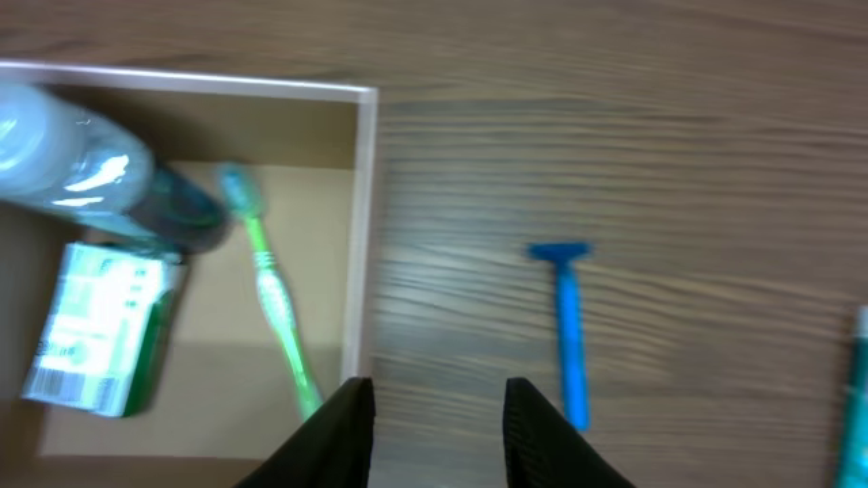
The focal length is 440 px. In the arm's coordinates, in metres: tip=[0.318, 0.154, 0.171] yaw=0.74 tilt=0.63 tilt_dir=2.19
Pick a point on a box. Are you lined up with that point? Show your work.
Box: pixel (293, 128)
Where the gripper would land if it went straight down: (405, 355)
Gap right in the picture: about -0.064 m
Gap up in the picture: about 0.120 m
Picture right, in the arm's axes = (cos(yaw), sin(yaw)) = (cos(0.74), sin(0.74)) = (0.738, 0.674)
Picture up, in the arm's axes = (-sin(yaw), cos(yaw)) = (-0.674, 0.738)
Move = gap right * picture right + gap up * picture up = -0.064 * (0.738, 0.674) + 0.120 * (-0.674, 0.738) = (-0.128, 0.045) m
New position = tip + move = (0.318, 0.154) + (-0.128, 0.045) = (0.190, 0.199) m
Distance to move = sqrt((-0.128)^2 + 0.045^2) = 0.136 m
Lined up (within 0.02 m)? 0.136 >= 0.02, so no
